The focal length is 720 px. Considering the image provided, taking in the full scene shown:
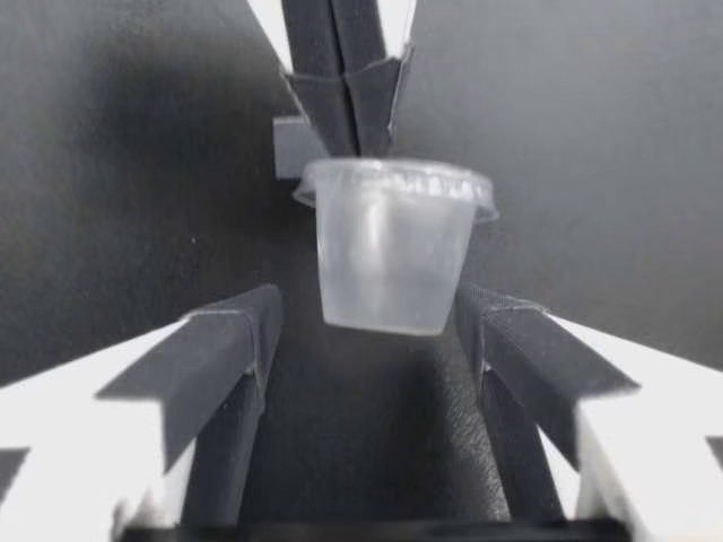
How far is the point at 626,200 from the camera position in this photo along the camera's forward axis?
191 millimetres

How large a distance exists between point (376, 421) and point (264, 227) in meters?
0.052

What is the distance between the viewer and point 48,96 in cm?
17.2

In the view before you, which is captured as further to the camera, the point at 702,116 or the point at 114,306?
the point at 702,116

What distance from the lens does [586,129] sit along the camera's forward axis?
0.197m

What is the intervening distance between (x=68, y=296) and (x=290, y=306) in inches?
1.89

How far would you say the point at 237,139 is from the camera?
0.177m

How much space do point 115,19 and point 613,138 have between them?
13.5 centimetres

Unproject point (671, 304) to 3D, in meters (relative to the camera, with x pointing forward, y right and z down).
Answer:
(0.183, 0.073, 0.009)

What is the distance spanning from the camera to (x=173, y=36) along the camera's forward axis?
18.4cm

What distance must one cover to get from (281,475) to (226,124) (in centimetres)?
8.5

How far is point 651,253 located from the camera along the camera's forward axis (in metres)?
0.187

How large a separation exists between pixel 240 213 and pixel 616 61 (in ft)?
0.384

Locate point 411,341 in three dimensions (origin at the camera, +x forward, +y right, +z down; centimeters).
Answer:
(16.8, 0.6, 1.7)

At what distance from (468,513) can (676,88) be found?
0.441 ft

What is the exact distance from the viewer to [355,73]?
0.125m

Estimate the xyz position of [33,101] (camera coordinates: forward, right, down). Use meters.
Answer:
(0.171, -0.083, -0.040)

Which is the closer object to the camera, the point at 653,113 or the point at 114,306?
the point at 114,306

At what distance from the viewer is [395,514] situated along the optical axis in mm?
154

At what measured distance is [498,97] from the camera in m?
0.195
